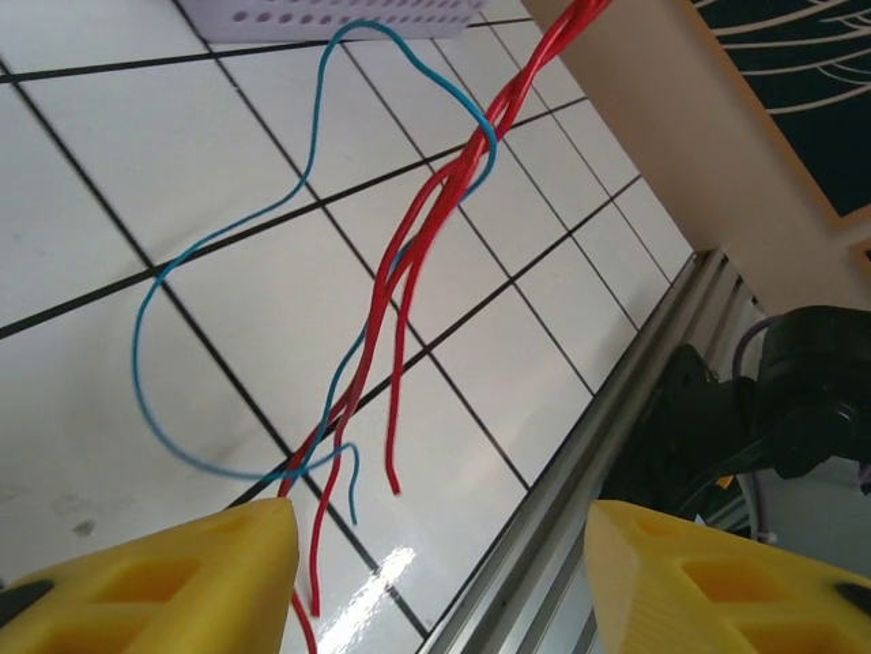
<question>The white perforated plastic basket near (x=225, y=21) is on the left or the right of the end effector?</question>
<answer>left</answer>
<question>How far does the hand need to go straight ahead to be even with the white perforated plastic basket near (x=225, y=21), in metres? A rough figure will do. Digits only.</question>
<answer>0.26</answer>
<question>Looking through the gripper camera, what's the vertical distance between the gripper's aim line and the white perforated plastic basket near (x=225, y=21), in metres? A rough figure will do. Digits only. Positive means down.</question>
<answer>-0.09</answer>
